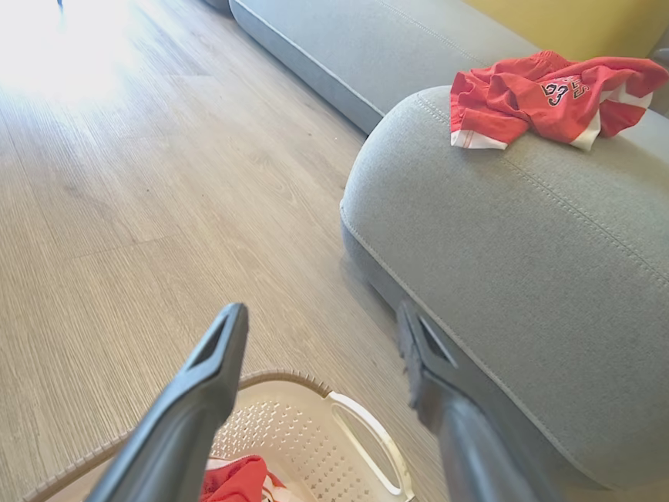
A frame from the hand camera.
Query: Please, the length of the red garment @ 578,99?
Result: 0.243 metres
